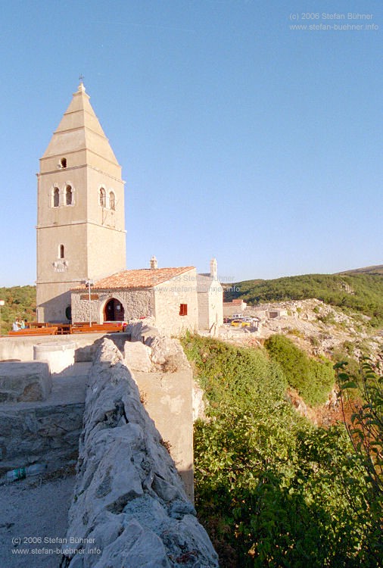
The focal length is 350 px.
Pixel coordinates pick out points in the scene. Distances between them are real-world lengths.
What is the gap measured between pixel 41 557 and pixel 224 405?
7510mm

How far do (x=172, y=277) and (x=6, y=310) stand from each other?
2027 cm

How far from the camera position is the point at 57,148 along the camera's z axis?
67.0 ft

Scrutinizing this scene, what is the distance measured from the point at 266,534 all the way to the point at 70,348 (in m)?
5.50

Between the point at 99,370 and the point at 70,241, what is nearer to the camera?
the point at 99,370

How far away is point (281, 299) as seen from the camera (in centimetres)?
5444

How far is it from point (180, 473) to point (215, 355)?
11813 millimetres

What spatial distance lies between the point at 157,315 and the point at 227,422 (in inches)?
374

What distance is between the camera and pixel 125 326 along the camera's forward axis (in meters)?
12.3

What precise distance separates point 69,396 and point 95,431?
263cm

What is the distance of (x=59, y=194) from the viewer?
65.8ft

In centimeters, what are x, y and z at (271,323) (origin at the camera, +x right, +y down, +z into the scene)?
(577, 282, 2542)

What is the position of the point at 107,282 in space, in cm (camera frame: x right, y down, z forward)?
(-439, -10, 1847)

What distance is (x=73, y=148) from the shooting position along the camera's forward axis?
19.8m

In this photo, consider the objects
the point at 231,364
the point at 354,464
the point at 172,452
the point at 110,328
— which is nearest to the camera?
the point at 172,452

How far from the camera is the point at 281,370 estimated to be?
17.3 m

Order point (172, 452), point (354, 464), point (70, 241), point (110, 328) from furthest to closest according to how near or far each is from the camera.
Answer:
point (70, 241) → point (110, 328) → point (354, 464) → point (172, 452)

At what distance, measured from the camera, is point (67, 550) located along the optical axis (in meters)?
1.57

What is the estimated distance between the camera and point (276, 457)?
612 cm

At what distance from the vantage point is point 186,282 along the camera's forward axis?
62.4 feet

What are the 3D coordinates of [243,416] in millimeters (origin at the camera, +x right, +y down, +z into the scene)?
(1087, 2769, 7375)

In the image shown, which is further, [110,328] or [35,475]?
[110,328]

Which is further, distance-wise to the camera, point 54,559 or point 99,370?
point 99,370
